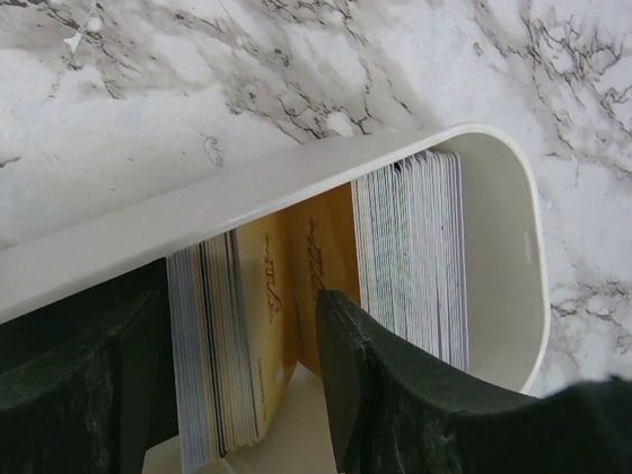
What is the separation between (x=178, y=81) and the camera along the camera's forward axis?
0.177m

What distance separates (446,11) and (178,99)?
142mm

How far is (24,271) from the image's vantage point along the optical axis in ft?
0.372

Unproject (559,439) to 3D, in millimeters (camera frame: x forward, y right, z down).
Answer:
(39, 19, 16)

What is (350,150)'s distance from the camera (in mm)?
174

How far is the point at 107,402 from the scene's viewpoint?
89 mm

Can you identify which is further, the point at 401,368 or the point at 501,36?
the point at 501,36

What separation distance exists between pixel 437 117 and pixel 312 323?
12.5 cm

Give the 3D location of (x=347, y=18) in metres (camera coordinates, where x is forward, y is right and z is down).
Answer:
(0.212, 0.013, -0.094)

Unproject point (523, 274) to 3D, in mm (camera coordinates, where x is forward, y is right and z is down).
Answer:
(187, 75, 14)

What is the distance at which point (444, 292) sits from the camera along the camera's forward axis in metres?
0.184

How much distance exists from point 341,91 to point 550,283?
0.191 metres

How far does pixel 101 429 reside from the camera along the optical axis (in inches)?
3.35

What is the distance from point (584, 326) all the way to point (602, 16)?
0.638ft

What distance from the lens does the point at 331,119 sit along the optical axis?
215 millimetres

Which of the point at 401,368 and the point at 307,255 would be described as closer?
the point at 401,368

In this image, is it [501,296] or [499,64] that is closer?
[501,296]

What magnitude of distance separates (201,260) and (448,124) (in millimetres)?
156

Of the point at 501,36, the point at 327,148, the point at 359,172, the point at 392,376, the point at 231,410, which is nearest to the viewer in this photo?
the point at 392,376

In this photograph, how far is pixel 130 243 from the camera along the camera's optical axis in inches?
4.49

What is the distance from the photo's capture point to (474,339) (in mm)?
198

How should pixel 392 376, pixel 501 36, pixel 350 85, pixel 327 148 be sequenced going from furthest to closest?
1. pixel 501 36
2. pixel 350 85
3. pixel 327 148
4. pixel 392 376

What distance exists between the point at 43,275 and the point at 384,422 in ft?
0.262
